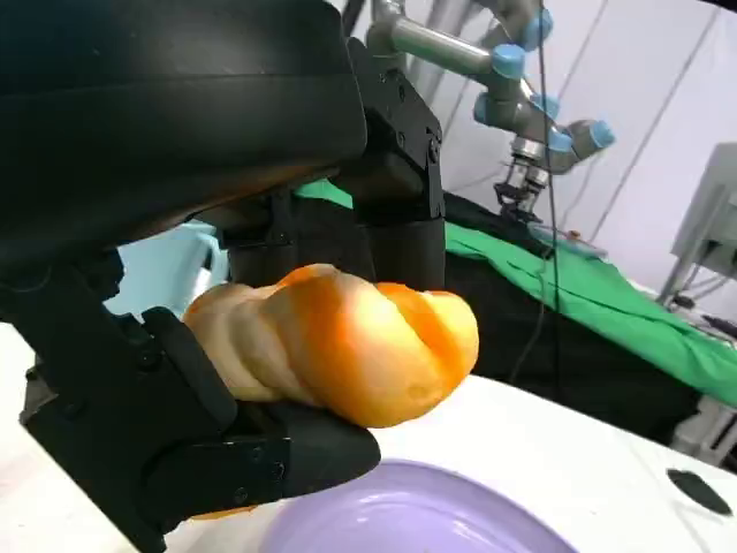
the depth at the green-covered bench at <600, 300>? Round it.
74 centimetres

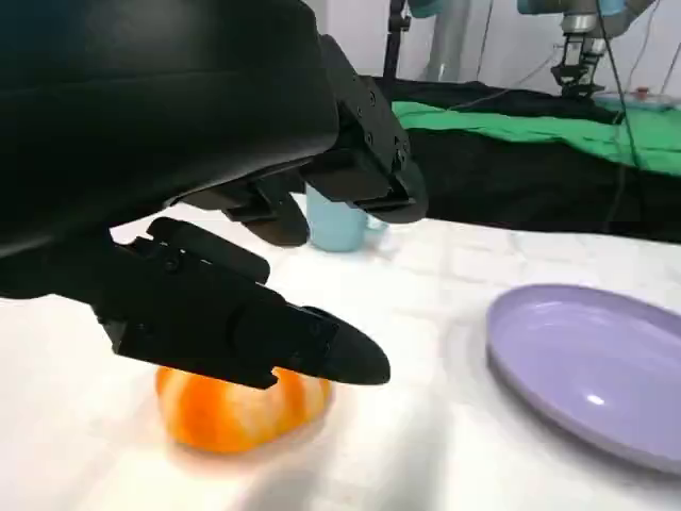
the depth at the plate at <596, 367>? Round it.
33 centimetres

